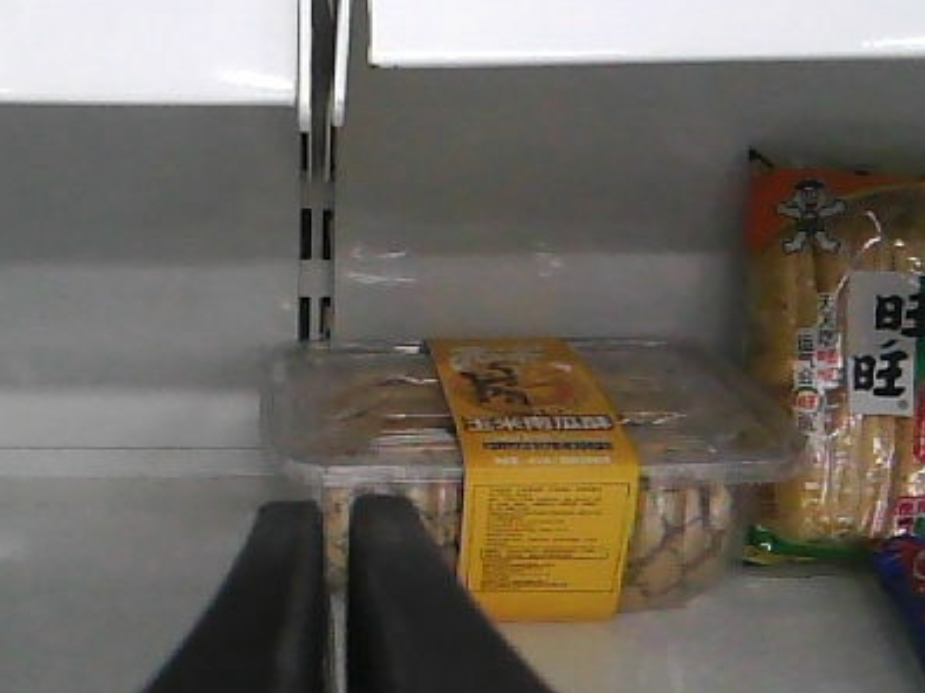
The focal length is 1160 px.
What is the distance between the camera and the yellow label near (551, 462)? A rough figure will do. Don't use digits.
forty-nine centimetres
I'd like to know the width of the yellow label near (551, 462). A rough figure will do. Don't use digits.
seven centimetres
